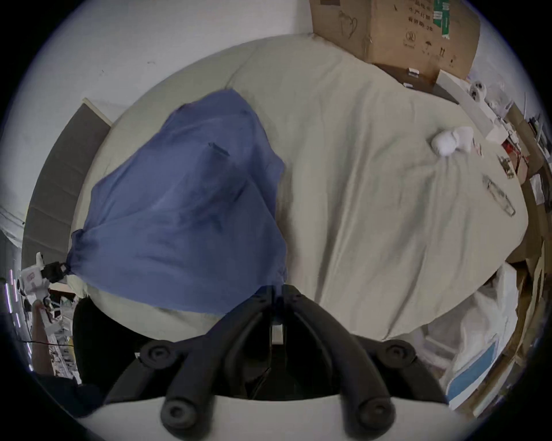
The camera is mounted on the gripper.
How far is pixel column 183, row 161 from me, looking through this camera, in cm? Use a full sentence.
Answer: The distance from the camera to pixel column 183, row 161 is 20.5 cm.
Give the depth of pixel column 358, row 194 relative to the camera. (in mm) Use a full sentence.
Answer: The estimated depth of pixel column 358, row 194 from the camera is 166 mm.
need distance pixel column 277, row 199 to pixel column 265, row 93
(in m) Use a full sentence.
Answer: In the real scene, pixel column 277, row 199 and pixel column 265, row 93 are separated by 0.239 m, point to point.
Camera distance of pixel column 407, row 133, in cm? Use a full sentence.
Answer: Pixel column 407, row 133 is at a depth of 18.0 cm.
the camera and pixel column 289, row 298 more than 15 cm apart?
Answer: No.
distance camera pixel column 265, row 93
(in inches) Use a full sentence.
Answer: The estimated depth of pixel column 265, row 93 from the camera is 10.2 in.
